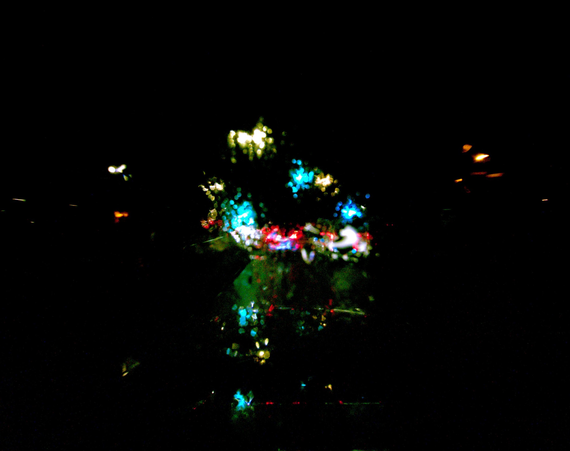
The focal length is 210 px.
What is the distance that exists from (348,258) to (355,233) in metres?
1.00

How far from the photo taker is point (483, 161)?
533 inches

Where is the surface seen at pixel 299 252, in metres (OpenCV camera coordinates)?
(0.51, 1.36, 10.32)

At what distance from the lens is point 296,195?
58.0 meters

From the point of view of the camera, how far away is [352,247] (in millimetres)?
8380

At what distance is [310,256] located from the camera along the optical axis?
11048 millimetres

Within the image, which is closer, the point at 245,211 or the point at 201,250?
the point at 201,250

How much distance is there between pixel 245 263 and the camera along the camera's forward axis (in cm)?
895

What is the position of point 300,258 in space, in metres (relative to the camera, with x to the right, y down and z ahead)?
(0.58, 1.63, 10.20)

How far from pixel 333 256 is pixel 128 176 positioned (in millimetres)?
21738

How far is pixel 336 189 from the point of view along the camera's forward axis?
17.1 m

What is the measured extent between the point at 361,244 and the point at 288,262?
353 cm

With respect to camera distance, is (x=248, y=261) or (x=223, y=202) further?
(x=223, y=202)

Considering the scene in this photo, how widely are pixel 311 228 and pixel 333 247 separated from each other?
45343mm

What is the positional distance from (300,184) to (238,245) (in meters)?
7.32

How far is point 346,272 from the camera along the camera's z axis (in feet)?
26.9

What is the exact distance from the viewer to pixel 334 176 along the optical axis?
56.1ft

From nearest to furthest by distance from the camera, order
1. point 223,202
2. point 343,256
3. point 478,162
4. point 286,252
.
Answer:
point 343,256 → point 286,252 → point 478,162 → point 223,202

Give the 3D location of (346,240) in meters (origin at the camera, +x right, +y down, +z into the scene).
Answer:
(2.26, 0.62, 8.39)

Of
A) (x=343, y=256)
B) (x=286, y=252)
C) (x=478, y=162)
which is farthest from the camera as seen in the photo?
(x=478, y=162)

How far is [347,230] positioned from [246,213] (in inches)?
369

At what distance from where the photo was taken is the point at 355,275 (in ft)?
27.5
